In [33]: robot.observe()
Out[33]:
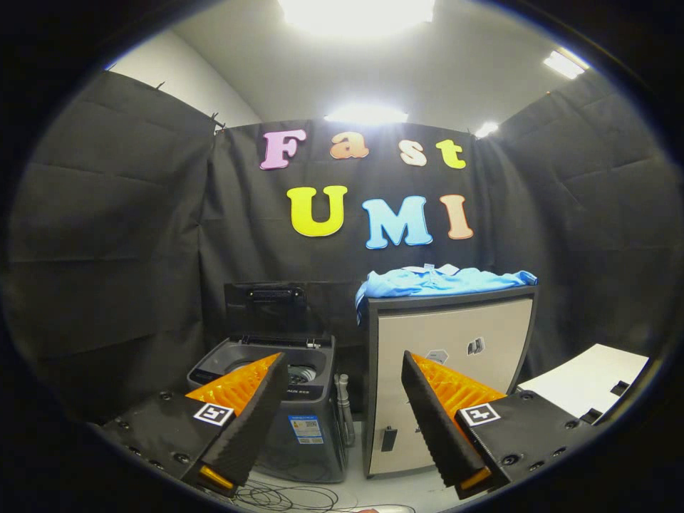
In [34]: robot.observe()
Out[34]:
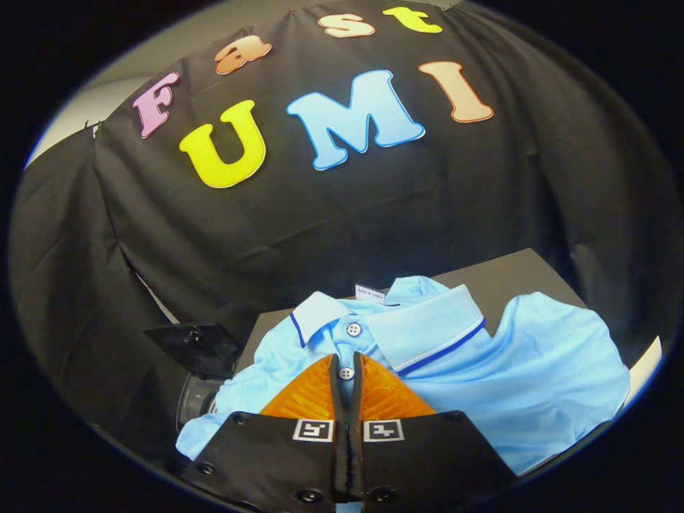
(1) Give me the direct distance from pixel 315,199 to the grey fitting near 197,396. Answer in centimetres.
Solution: 79.2
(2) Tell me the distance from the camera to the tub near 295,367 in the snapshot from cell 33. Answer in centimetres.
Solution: 62.1
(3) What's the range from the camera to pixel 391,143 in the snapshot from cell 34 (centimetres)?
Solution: 59.6
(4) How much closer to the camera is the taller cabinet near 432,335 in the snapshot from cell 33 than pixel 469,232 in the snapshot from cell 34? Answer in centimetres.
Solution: 31.0
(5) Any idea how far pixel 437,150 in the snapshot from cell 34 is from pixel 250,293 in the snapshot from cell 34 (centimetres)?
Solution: 85.5
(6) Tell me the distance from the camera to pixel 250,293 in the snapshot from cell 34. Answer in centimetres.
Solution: 83.8
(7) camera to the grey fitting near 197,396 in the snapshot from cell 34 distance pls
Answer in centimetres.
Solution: 46.0
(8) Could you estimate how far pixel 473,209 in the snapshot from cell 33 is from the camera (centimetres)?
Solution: 116.5
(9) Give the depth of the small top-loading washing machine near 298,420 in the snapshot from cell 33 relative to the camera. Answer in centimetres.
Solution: 41.7
